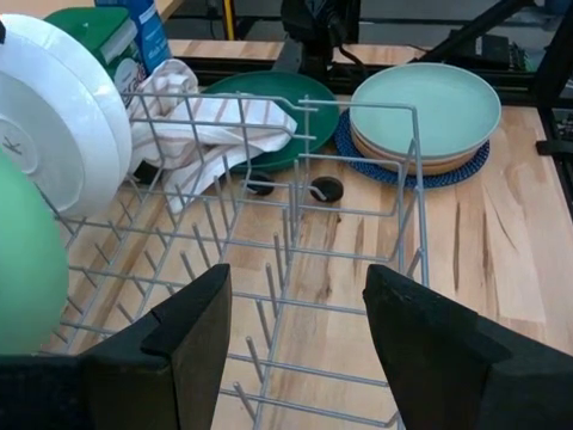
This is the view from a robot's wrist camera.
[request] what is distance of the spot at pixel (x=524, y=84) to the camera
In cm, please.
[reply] About 65.8 centimetres.
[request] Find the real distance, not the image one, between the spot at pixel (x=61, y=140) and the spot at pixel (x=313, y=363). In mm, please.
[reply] About 322 millimetres.
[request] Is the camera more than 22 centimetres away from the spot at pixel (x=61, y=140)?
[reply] Yes.
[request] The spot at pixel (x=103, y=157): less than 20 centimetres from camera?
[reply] No.
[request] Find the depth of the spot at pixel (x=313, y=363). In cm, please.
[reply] About 39.5 centimetres.
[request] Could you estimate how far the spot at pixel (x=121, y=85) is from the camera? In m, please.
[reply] About 0.519 metres.
